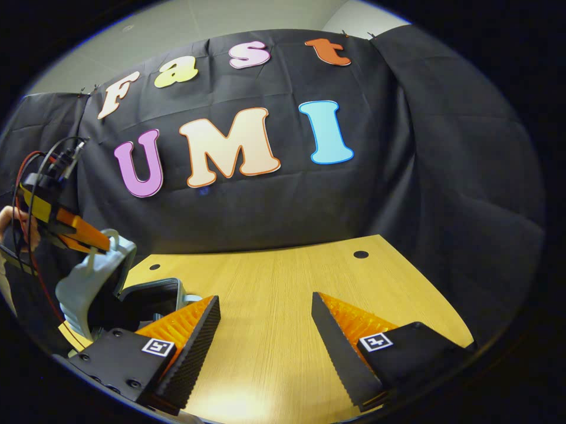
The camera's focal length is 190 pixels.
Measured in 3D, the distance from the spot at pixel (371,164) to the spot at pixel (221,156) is 641 mm.
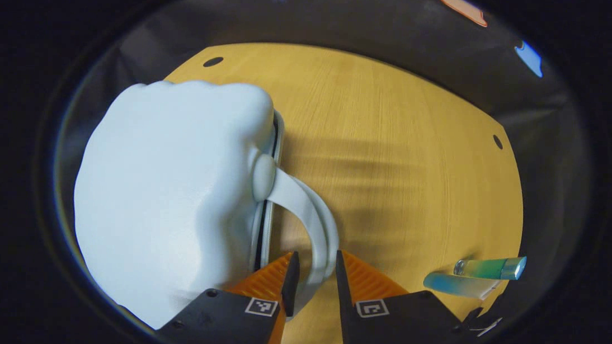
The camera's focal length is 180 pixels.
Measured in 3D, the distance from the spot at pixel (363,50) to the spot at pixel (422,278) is 586 mm.
